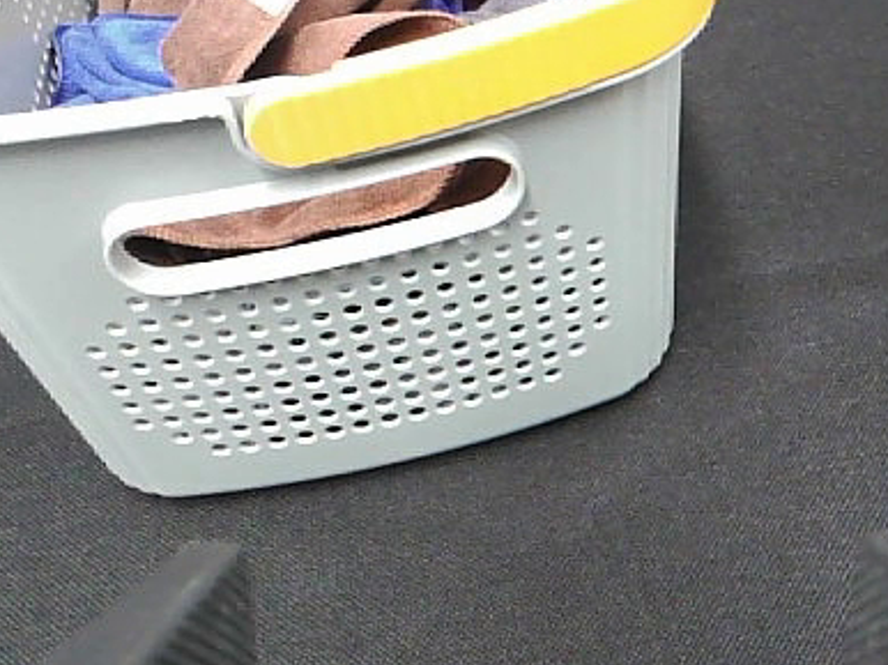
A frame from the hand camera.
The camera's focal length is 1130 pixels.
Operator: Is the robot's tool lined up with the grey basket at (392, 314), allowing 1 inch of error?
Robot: No.
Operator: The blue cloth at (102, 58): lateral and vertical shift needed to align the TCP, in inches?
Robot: 7.3 left; 0.1 up
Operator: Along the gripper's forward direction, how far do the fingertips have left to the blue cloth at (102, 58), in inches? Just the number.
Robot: 15.9
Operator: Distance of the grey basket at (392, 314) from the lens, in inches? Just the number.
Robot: 14.8
